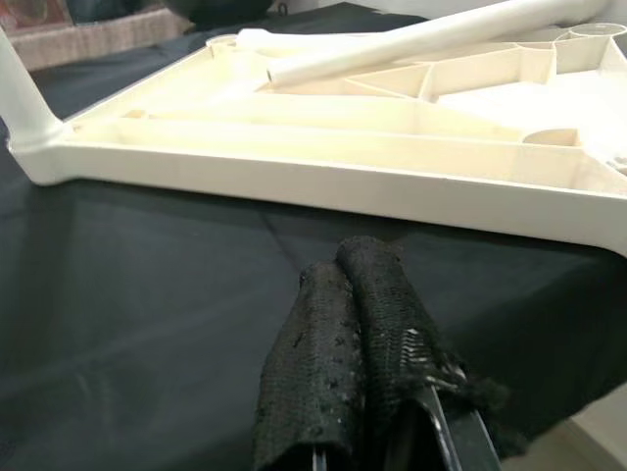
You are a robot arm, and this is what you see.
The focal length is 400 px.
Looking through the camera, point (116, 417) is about 17.1 cm away.
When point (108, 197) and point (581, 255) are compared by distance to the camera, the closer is point (581, 255).
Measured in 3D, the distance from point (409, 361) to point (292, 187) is 19.0 cm.
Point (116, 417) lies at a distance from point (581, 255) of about 23.4 cm.
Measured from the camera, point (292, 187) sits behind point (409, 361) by 18.2 cm.
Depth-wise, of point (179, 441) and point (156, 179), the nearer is point (179, 441).
